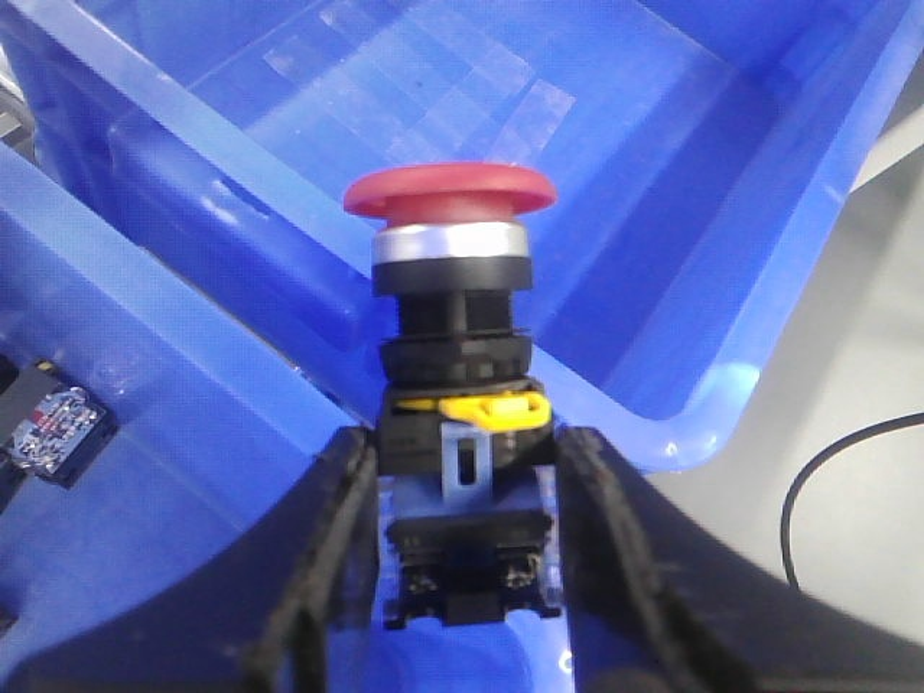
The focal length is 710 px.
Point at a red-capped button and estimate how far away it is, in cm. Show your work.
Location: (469, 191)
Edge pixels: (343, 198), (554, 187)
Size in pixels = sqrt((554 - 343)^2 + (198 - 187)^2) = 211 px
Actual size ≈ 3.4 cm
Depth = focal length * actual size / size in pixels = 710 * 3.4 / 211 = 11.4 cm
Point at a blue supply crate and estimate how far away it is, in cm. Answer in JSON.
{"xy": [700, 130], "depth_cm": 52.1}
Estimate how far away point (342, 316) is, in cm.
22.7
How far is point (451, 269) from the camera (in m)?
0.109
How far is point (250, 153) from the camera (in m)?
0.224
